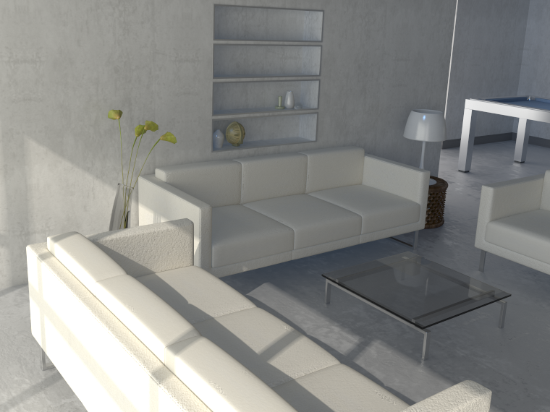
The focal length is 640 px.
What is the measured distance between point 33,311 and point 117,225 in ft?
2.70

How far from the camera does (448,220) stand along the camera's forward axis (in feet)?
17.7

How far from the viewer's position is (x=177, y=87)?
4145mm

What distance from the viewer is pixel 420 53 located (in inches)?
212

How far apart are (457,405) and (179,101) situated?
9.55 feet

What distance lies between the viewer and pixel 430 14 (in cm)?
533

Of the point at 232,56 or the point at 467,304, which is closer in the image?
the point at 467,304

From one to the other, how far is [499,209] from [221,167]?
1.88m

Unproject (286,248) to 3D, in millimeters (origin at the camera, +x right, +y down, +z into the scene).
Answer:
(69, 257, 3921)

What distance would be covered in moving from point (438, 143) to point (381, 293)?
2.72 meters

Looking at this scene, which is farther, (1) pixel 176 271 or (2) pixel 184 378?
(1) pixel 176 271

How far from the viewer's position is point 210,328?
2644 mm

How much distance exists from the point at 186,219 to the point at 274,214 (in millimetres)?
969

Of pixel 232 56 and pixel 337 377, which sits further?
pixel 232 56

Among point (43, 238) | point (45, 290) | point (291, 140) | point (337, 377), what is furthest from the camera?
point (291, 140)

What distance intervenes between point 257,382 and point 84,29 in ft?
8.75

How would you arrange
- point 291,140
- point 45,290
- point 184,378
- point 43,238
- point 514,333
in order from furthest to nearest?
point 291,140
point 43,238
point 514,333
point 45,290
point 184,378

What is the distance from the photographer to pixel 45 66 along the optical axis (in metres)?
3.64

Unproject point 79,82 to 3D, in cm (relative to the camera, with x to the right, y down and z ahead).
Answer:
(-114, -73, 377)

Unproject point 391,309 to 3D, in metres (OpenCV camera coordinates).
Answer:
(0.60, 0.53, 3.29)

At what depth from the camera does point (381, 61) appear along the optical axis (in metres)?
5.14

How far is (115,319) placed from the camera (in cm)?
223

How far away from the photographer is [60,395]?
9.27 feet
